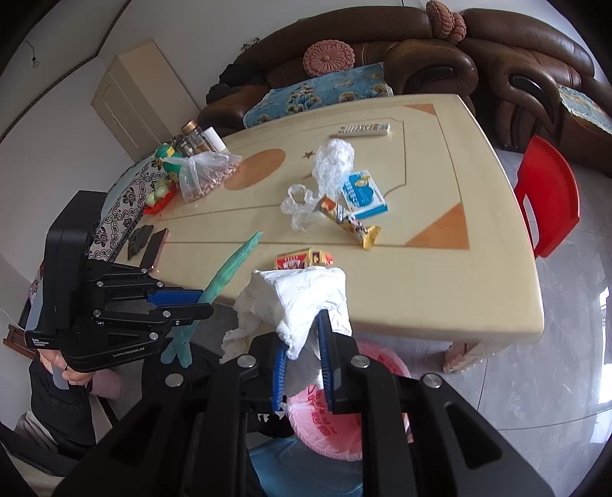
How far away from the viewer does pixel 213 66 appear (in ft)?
5.70

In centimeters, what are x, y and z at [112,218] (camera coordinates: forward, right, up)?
(135.8, -147.4, 30.7)

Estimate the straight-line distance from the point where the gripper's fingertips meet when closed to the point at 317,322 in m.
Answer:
0.03

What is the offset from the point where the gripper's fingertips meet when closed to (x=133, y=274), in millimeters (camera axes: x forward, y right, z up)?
(55, -165, 20)

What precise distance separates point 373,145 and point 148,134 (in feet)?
9.65

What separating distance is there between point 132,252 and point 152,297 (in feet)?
2.26

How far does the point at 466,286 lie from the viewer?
0.25 meters

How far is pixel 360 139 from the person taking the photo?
529mm

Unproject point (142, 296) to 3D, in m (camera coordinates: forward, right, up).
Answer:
(0.180, -0.150, -0.035)

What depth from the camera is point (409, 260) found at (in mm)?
304

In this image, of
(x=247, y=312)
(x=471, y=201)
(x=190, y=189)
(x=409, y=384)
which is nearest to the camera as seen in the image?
(x=409, y=384)

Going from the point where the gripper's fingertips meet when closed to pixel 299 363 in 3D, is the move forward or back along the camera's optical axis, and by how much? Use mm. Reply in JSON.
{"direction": "back", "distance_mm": 23}

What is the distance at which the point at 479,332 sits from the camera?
0.22 meters

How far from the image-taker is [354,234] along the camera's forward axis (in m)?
0.35

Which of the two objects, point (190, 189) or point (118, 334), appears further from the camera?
point (190, 189)

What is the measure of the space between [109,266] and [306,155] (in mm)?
526

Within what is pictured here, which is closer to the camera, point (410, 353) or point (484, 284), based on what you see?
point (484, 284)

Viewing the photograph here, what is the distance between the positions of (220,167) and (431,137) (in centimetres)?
59.5

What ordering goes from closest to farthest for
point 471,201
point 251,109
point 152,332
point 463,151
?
point 152,332 < point 471,201 < point 463,151 < point 251,109

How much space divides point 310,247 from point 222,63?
252.3 centimetres

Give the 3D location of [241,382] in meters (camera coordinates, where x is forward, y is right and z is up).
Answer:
(0.068, -0.020, -0.041)

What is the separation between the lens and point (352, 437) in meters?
0.43

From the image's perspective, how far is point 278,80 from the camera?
4.809 ft

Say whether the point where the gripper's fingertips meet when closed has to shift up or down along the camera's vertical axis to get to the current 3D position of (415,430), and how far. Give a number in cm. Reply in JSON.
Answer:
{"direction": "down", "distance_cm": 1.9}

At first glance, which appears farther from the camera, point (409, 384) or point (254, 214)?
point (254, 214)

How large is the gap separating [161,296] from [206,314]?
4.7cm

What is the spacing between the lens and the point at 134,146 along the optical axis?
240.4 cm
